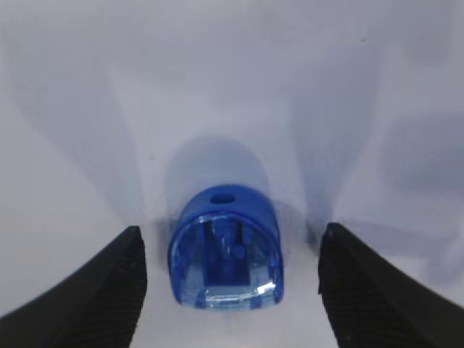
Measure the width of the blue pencil sharpener at column 225, row 255 from the image. (in mm)
34 mm
What distance separates the blue pencil sharpener at column 225, row 255 from the camera, in mm?
111 mm
